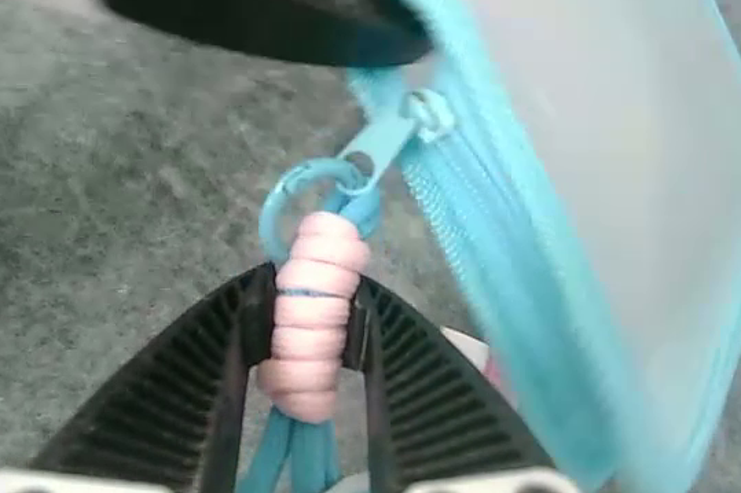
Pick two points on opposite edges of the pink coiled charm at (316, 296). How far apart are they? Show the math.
Actual size ~ 4.1 cm
Endpoints: (290, 413), (334, 216)
Size in pixels = sqrt((334 - 290)**2 + (413 - 216)**2) = 202 px
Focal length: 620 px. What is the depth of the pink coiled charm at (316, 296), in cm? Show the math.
Depth = focal length * actual size / size in pixels = 620 * 4.1 / 202 = 12.6 cm
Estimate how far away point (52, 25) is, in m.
0.234
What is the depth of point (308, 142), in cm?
24.3
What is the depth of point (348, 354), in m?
0.125
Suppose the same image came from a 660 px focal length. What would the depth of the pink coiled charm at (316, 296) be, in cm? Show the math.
Depth = focal length * actual size / size in pixels = 660 * 4.1 / 202 = 13.4 cm
